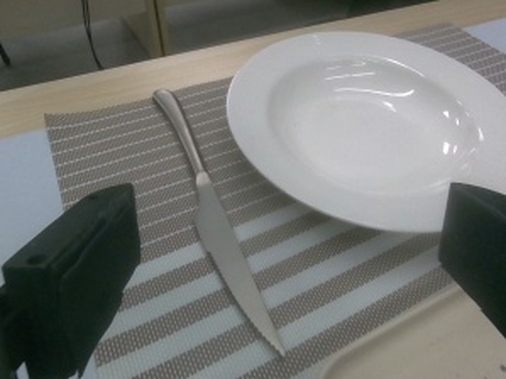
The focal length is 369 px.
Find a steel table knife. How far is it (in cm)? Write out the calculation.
Location: (219, 232)
Edge pixels: (199, 231), (227, 220)
Size in pixels = sqrt((227 - 199)**2 + (231 - 220)**2) = 30 px
True size ~ 1.9 cm
Distance from the camera = focal length * true size / size in pixels = 369 * 1.9 / 30 = 23.4 cm
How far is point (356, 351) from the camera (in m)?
0.18
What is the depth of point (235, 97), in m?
0.26
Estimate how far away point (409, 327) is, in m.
0.19
